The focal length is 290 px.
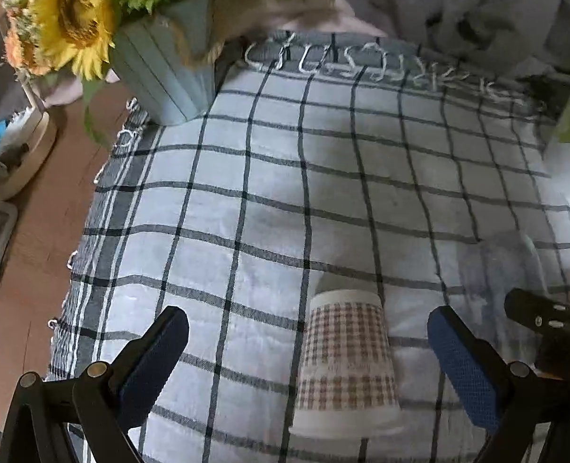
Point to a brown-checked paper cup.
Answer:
(347, 359)

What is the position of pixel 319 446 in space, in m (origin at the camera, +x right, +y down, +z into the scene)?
(0.023, 0.163, 0.175)

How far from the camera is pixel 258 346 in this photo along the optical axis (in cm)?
21.4

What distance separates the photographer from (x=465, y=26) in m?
0.261

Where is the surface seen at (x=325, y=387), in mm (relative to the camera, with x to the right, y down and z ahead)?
(21, 89, 147)

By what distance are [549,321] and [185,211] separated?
0.294 m

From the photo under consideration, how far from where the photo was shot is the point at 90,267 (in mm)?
249

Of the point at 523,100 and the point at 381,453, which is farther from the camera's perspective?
the point at 523,100

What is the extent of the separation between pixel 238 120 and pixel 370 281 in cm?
23.5

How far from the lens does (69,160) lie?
33.6 centimetres

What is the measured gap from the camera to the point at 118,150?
1.061 ft

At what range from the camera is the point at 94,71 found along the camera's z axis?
6.45 inches

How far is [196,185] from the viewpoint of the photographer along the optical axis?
28.6cm

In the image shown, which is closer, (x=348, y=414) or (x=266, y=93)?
(x=348, y=414)

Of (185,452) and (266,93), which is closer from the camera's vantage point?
(185,452)

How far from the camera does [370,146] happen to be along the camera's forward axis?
29.7cm

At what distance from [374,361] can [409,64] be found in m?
0.376

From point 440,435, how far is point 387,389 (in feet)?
0.324

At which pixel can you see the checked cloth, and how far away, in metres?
(264,198), 0.274 metres
